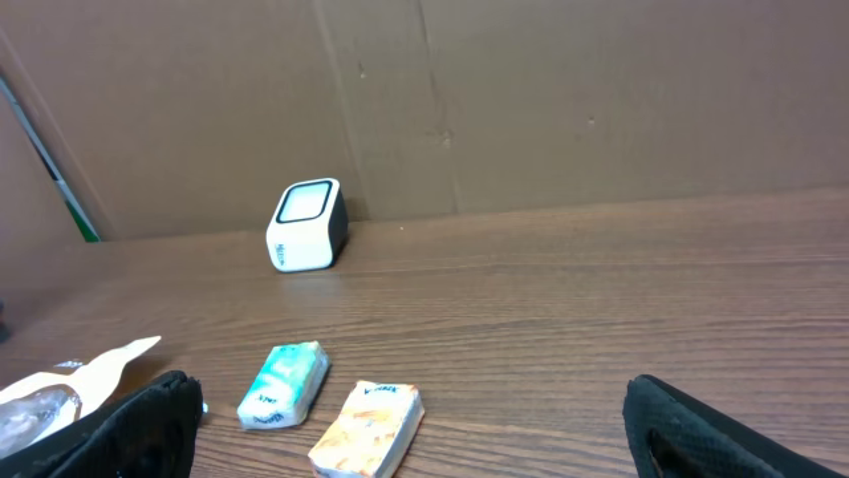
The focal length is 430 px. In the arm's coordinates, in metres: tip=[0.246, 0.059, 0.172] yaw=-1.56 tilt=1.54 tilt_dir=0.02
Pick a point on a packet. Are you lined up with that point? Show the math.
Packet: at (361, 446)
Going straight down, the gripper lands: below the picture
Error right in the picture ≈ -0.072 m
Error up in the picture ≈ 0.120 m
Picture right, in the arm's axes = (cos(yaw), sin(yaw)) = (cos(-1.56), sin(-1.56)) = (0.011, -1.000)
Picture up, in the arm's axes = (-sin(yaw), cos(yaw)) = (1.000, 0.011)
Move = error right × picture right + error up × picture up = -0.072 × (0.011, -1.000) + 0.120 × (1.000, 0.011) = (0.119, 0.073) m
New position = tip + move = (0.246, 0.059) + (0.119, 0.073) = (0.365, 0.132) m
Length of the move = √(0.119² + 0.073²) = 0.140 m
Lined up (within 0.02 m)? 0.140 ≥ 0.02, so no
